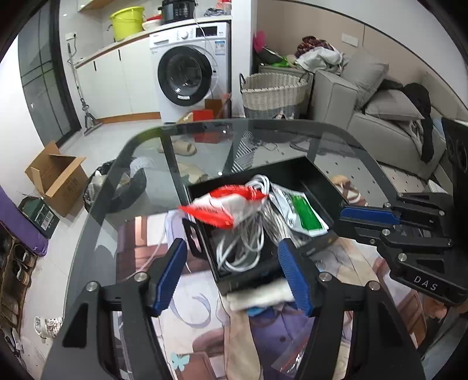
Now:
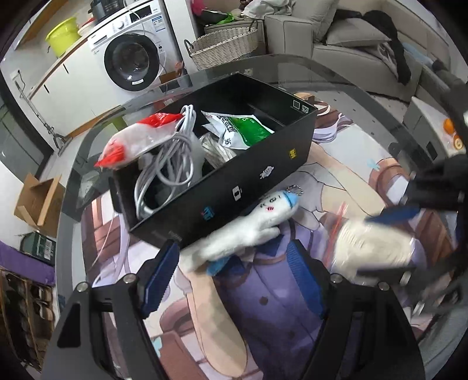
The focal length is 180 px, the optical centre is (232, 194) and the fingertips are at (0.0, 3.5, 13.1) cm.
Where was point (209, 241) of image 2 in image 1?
[260, 293]
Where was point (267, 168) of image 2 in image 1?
[312, 249]
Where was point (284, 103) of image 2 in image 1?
[333, 198]
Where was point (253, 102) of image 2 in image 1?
[306, 182]
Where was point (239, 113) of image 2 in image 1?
[293, 188]
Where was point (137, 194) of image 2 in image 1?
[222, 251]
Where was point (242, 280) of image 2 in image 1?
[270, 322]
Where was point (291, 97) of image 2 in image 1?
[341, 196]
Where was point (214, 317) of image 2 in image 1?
[242, 346]
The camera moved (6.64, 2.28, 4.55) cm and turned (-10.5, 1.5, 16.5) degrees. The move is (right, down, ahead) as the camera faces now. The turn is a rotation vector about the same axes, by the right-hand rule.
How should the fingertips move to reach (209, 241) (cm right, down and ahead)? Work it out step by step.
In image 1: (260, 293)
Lens distortion: too large to triangulate
Depth ≈ 13.6 cm
Right of the camera ≈ -1.8 cm
Down from the camera ≈ 3.7 cm
From the fingertips = (right, down, depth) − fingertips = (-1.8, 3.7, 13.6) − (0.0, 3.5, 13.1) = (-1.8, 0.2, 0.5) cm
Between the fingers? yes
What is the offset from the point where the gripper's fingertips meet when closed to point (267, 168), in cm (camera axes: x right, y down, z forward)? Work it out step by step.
In image 1: (312, 249)
Lens distortion: too large to triangulate
Depth ≈ 14.7 cm
Right of the camera = (x − centre x) × depth ÷ focal length = (267 − 232) × 14.7 ÷ 180 = 2.9 cm
Down from the camera = (y − centre y) × depth ÷ focal length = (168 − 194) × 14.7 ÷ 180 = -2.1 cm
From the fingertips = (right, down, depth) − fingertips = (2.9, -2.1, 14.7) − (0.0, 3.5, 13.1) = (2.9, -5.6, 1.6) cm
Between the fingers? no
